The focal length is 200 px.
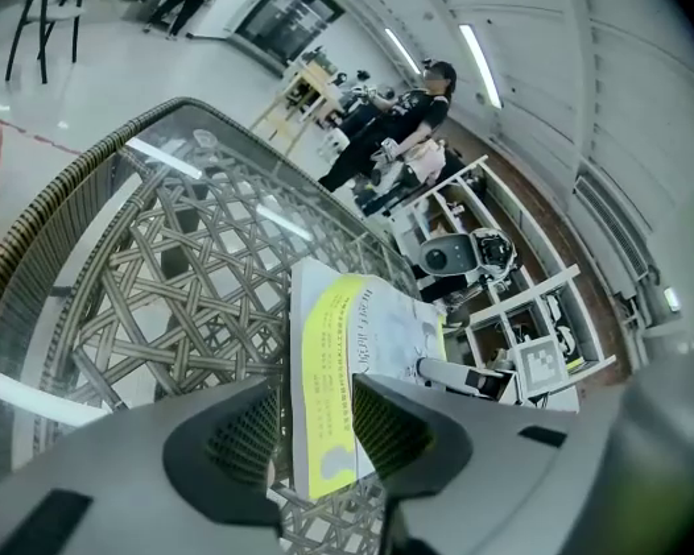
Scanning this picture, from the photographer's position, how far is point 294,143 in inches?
55.07

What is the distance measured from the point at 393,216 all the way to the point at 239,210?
3776mm

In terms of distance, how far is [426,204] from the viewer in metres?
3.007

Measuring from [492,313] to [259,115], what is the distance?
11.181ft

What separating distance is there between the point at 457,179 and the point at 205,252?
3.419 metres

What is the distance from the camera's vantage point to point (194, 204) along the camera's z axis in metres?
0.137

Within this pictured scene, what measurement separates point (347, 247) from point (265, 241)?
0.167m

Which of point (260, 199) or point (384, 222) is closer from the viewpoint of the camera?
point (260, 199)

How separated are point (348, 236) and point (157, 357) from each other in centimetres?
32.1

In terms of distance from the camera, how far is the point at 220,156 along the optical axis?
182 mm

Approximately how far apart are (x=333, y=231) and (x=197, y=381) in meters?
0.274

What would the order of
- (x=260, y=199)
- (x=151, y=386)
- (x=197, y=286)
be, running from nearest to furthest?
(x=151, y=386), (x=197, y=286), (x=260, y=199)

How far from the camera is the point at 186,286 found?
11.1 cm

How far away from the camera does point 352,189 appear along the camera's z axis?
2855mm

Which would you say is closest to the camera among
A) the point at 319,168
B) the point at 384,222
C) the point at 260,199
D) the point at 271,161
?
the point at 260,199

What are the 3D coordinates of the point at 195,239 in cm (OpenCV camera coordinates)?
(-11.8, -3.1, 12.9)

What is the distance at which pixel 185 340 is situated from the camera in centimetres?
9.7

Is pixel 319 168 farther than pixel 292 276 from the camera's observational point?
Yes

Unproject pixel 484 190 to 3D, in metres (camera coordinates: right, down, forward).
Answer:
(2.108, -1.286, 2.637)

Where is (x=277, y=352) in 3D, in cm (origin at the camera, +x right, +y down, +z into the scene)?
(-5.6, 6.3, 15.2)

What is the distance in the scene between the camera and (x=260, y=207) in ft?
0.683

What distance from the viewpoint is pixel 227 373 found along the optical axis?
111 millimetres
